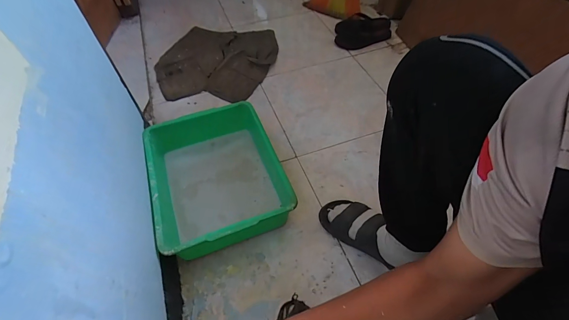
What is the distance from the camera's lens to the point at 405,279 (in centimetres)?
38.7

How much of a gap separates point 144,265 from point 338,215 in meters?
0.429

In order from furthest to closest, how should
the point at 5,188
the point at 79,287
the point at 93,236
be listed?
the point at 93,236 → the point at 79,287 → the point at 5,188

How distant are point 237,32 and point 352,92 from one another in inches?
23.91

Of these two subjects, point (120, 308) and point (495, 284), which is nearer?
point (495, 284)

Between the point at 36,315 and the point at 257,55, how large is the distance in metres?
1.079

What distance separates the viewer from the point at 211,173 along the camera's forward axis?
80.9cm

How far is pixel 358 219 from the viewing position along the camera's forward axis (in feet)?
2.279

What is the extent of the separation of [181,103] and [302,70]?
0.468 meters

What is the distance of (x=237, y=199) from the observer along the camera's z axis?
76.3 centimetres

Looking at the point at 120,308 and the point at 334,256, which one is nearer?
the point at 120,308

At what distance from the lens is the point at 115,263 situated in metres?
0.413

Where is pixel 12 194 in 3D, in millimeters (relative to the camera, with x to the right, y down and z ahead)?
(-240, 30, 259)

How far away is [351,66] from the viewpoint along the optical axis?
1.159 meters

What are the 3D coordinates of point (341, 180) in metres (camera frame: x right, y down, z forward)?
(0.163, 0.059, 0.833)

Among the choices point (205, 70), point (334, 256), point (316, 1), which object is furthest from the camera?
point (316, 1)

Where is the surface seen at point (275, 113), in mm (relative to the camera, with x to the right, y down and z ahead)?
(-31, -159, 995)

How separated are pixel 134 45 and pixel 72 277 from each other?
121.4cm

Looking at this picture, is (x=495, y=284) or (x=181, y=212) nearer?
(x=495, y=284)

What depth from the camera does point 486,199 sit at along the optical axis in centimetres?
28.6

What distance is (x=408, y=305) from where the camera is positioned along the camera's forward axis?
0.378m

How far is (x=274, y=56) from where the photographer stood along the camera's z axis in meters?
1.180

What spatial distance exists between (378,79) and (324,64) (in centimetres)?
22.2
